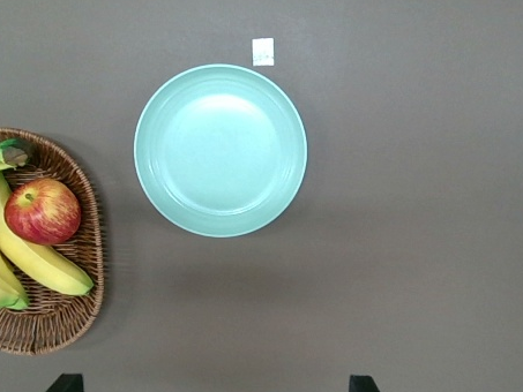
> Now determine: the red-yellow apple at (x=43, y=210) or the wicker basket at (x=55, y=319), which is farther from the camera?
the wicker basket
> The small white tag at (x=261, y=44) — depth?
51.0 centimetres
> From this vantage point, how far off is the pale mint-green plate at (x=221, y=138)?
52.6 centimetres
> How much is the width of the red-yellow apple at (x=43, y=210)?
7.5 centimetres
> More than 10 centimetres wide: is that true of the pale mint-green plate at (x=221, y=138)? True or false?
true
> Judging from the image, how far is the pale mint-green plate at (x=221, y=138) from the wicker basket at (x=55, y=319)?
31.0 centimetres
